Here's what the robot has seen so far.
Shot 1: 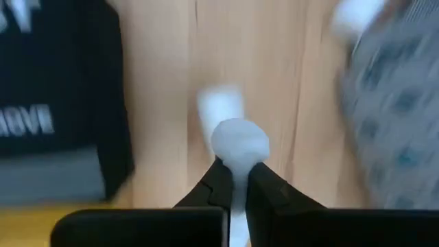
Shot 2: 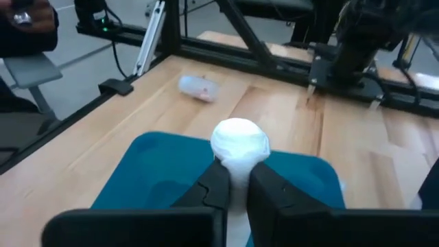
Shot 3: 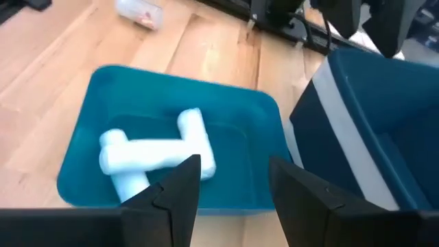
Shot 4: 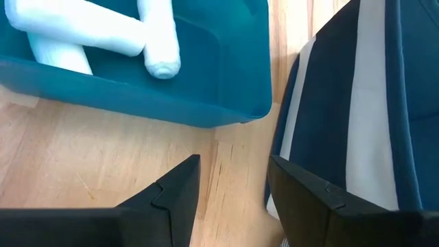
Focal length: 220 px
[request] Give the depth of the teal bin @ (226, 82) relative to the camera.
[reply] Around 23 cm.
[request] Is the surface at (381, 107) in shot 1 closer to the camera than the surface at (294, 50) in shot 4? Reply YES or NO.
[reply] YES.
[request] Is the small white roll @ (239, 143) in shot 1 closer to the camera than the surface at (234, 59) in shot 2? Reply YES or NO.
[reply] YES.
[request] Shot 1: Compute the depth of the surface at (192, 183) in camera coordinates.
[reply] Around 20 cm.
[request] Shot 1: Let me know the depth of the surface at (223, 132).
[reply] Around 10 cm.
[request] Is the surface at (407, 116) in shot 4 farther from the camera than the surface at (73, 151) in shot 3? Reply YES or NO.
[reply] NO.
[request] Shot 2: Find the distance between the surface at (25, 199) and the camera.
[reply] Around 23 cm.
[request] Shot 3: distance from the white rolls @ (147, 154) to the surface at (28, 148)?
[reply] Around 12 cm.
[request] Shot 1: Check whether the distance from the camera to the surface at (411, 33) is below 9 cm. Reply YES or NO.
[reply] NO.
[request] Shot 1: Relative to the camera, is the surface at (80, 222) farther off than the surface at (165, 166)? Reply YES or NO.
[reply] NO.
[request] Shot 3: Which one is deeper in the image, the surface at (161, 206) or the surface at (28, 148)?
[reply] The surface at (28, 148).
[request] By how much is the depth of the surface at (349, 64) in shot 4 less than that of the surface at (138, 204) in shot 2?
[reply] 4 cm.
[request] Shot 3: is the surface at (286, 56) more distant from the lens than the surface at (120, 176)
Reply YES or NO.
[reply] YES.
